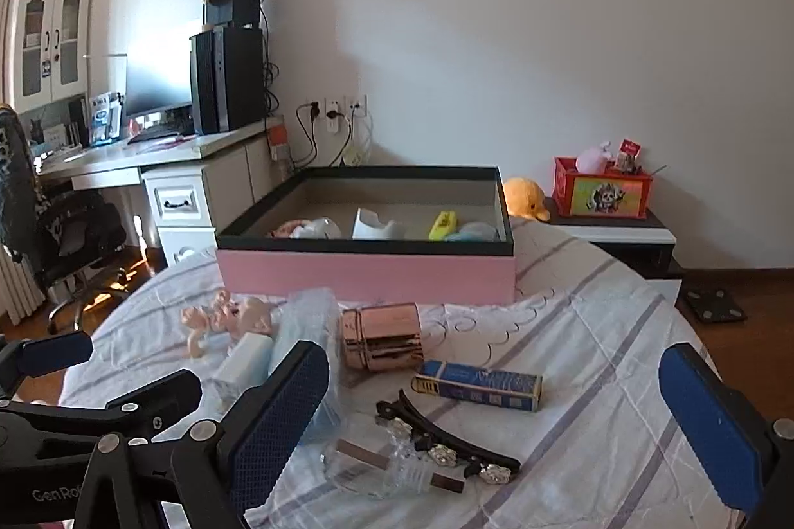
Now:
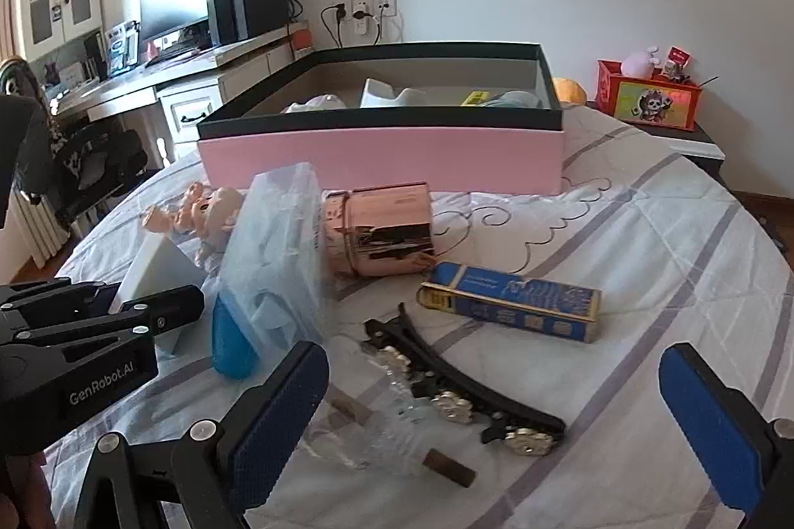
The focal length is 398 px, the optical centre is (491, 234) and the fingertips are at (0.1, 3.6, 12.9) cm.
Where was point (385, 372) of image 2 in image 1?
[395, 435]
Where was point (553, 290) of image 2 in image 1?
[508, 377]
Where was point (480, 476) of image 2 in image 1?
[465, 497]
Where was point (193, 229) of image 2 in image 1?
[227, 328]
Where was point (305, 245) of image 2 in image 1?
[329, 349]
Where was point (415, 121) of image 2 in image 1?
[399, 251]
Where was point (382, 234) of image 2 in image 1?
[385, 341]
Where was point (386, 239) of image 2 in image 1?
[387, 344]
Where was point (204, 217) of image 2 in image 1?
[236, 320]
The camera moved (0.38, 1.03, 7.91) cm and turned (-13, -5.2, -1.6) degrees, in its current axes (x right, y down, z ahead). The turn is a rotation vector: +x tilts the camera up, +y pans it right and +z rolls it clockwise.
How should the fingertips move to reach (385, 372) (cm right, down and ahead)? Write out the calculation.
Match in image 1: (395, 435)
Lens distortion: too large to triangulate
Estimated depth ≈ 15.0 cm
Right of the camera ≈ -4.3 cm
Down from the camera ≈ 5.6 cm
Offset = (right, down, depth) - fingertips = (-4.3, 5.6, 15.0) - (0.1, 3.6, 12.9) = (-4.4, 2.0, 2.1) cm
Would closing now pinch that exact spot? no
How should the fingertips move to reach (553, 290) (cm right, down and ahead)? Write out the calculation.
Match in image 1: (508, 377)
Lens distortion: small
With the camera's turn undone = (508, 377) rotated by (13, 5.2, 1.6) degrees = (540, 283)
Parallax in x = 540 - 553 = -13 px
Pixels from centre = 540 - 491 = 49 px
Depth = (focal length × move right - pixels from centre × move ahead) / parallax = (398 × 0.38 - 49 × 7.91) / (-13) = (151.24 - 387.59) / (-13) = -236.35 / (-13) = 18.2 cm
Right of the camera = (x - centre x) × depth / focal length = (553 - 491) × 18.2 / 398 = 2.8 cm
Down from the camera = (y - centre y) × depth / focal length = (290 - 234) × 18.2 / 398 = 2.6 cm
Offset = (right, down, depth) - fingertips = (2.8, 2.6, 18.2) - (0.1, 3.6, 12.9) = (2.7, -1.0, 5.3) cm
Would closing now pinch that exact spot? no
